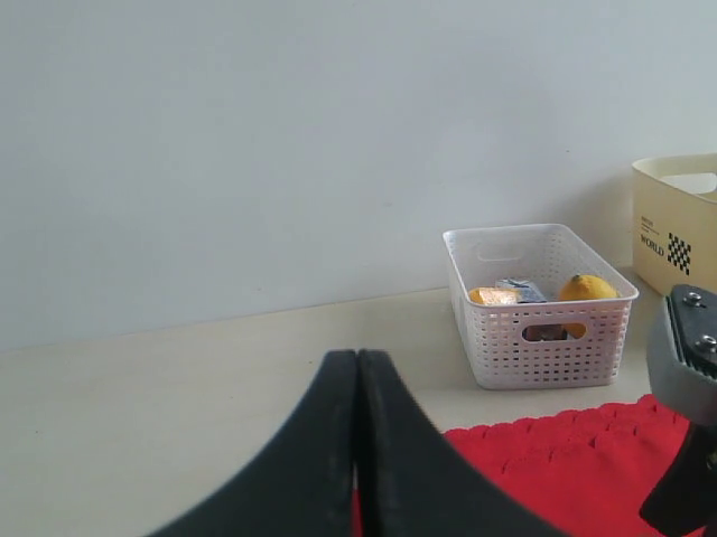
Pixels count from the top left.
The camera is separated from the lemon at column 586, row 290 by 17.3 in.
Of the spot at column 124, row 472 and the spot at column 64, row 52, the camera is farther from the spot at column 64, row 52.
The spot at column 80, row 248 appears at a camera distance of 22.9 in.
